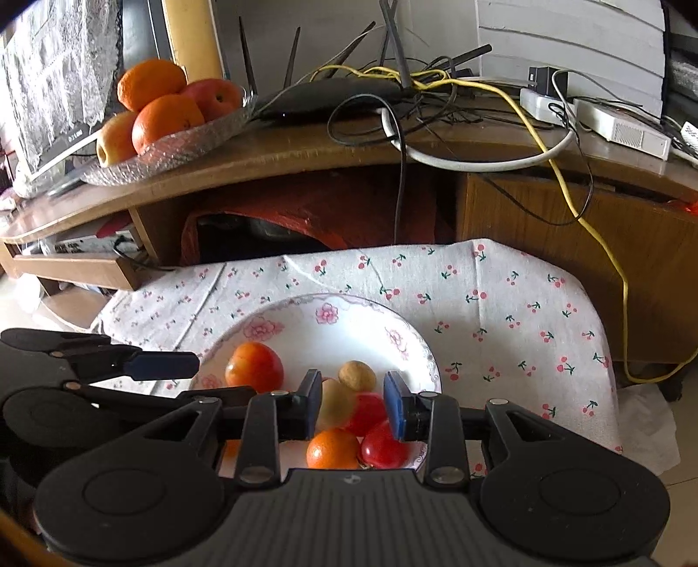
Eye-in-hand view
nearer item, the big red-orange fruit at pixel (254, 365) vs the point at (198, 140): the big red-orange fruit at pixel (254, 365)
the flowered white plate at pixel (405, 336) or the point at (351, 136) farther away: the point at (351, 136)
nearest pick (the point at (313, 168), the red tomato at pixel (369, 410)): the red tomato at pixel (369, 410)
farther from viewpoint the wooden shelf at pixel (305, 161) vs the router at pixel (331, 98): the router
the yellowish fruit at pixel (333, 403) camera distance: 193 millimetres
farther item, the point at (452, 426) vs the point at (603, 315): the point at (603, 315)
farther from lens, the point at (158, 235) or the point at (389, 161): the point at (158, 235)
